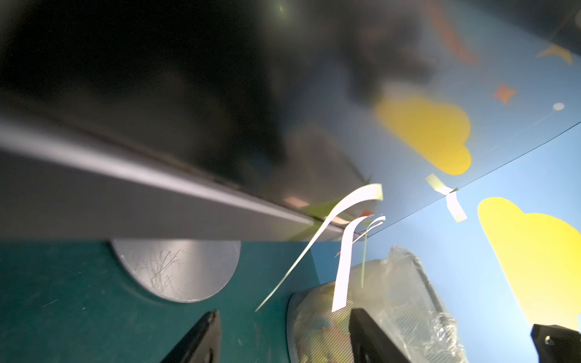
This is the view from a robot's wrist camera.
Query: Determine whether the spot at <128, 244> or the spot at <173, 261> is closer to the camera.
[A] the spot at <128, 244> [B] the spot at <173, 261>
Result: [A]
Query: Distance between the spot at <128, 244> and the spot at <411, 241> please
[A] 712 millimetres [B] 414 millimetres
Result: [A]
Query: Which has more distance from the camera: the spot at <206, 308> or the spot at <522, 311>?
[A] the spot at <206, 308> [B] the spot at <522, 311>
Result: [B]
